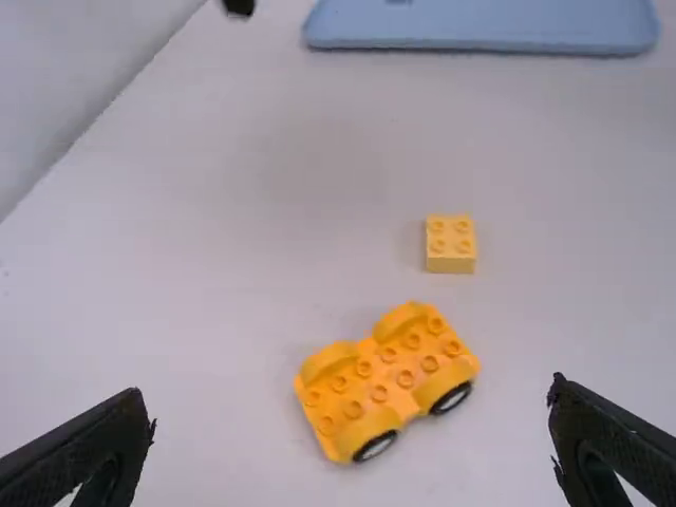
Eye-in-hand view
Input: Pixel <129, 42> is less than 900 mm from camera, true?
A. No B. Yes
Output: B
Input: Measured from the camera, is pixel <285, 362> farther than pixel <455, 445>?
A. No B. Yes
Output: B
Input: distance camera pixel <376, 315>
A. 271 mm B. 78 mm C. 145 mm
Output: A
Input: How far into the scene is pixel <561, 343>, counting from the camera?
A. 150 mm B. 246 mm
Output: B
